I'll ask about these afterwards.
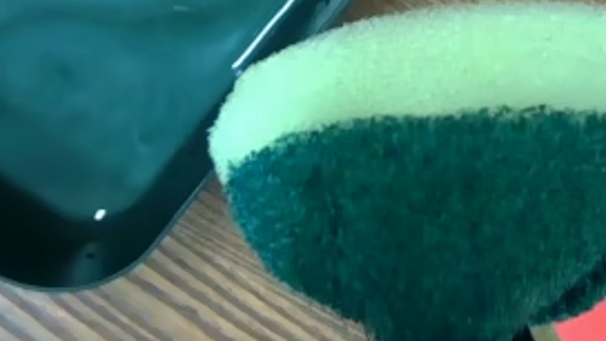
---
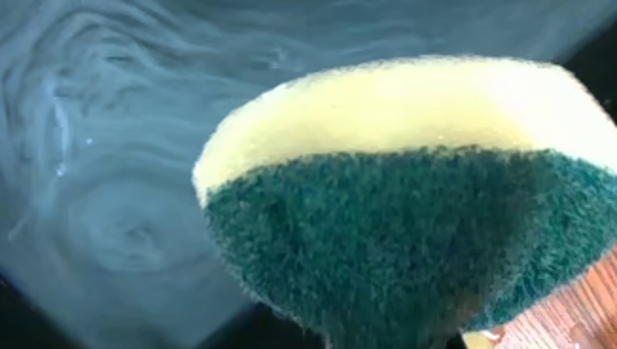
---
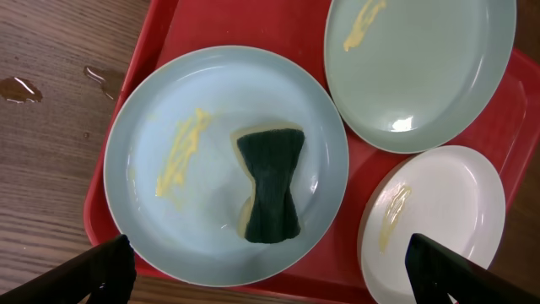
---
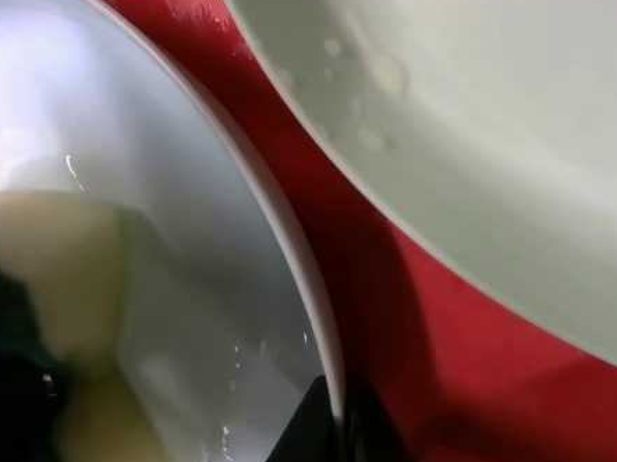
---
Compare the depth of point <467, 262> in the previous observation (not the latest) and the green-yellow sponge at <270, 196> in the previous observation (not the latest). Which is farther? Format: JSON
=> {"answer": "green-yellow sponge at <270, 196> in the previous observation (not the latest)"}
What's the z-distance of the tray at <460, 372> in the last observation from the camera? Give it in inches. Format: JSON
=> {"answer_in": 3.3}
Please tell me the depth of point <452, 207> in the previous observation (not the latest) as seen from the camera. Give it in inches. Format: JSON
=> {"answer_in": 11.8}
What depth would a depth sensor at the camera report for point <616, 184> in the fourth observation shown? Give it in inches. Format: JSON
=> {"answer_in": 2.5}
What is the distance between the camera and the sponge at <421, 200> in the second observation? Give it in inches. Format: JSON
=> {"answer_in": 2.6}
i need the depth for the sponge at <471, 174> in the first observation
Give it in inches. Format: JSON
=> {"answer_in": 2.5}
